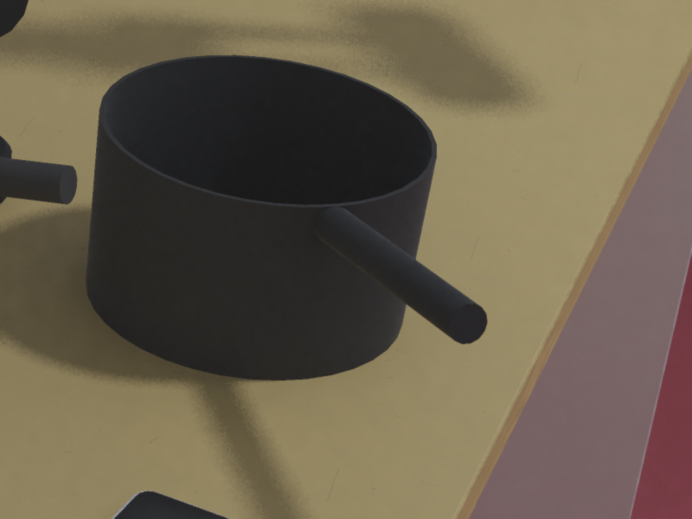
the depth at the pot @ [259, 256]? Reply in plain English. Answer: The pot @ [259, 256] has a depth from the camera of 1.49 metres.
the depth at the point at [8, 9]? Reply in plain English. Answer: The point at [8, 9] has a depth from the camera of 1.60 metres.
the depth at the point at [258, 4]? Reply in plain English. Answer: The point at [258, 4] has a depth from the camera of 2.02 metres.
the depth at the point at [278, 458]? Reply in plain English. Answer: The point at [278, 458] has a depth from the camera of 1.46 metres.
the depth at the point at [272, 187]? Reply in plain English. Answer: The point at [272, 187] has a depth from the camera of 1.68 metres.
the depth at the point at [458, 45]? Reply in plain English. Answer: The point at [458, 45] has a depth from the camera of 2.00 metres.
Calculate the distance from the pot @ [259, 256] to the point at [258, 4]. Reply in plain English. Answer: distance from the pot @ [259, 256] to the point at [258, 4] is roughly 0.56 metres
